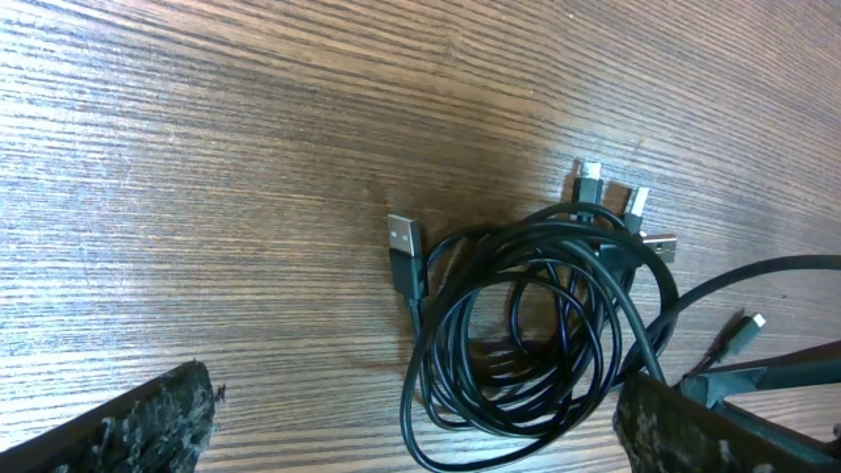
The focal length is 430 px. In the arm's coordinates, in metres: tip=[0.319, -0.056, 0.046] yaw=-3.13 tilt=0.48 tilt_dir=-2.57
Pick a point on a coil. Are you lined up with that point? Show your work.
Coil: pixel (527, 334)
Spot straight below the gripper: (348, 298)
Offset right in the image ≈ 0.080 m
Offset up in the image ≈ -0.028 m
Image right, in the arm's axes = (cos(yaw), sin(yaw)) = (cos(-3.13), sin(-3.13)) = (-1.000, -0.012)
Image up, in the arm's axes = (-sin(yaw), cos(yaw)) = (0.012, -1.000)
Move = offset right × image right + offset up × image up = 0.080 × (-1.000, -0.012) + (-0.028) × (0.012, -1.000) = (-0.080, 0.027) m
Target = tip + move = (0.319, -0.056) + (-0.080, 0.027) = (0.239, -0.029) m
Distance to move = √((-0.080)² + 0.027²) = 0.084 m
Lined up (within 0.02 m)? 0.084 ≥ 0.02, so no
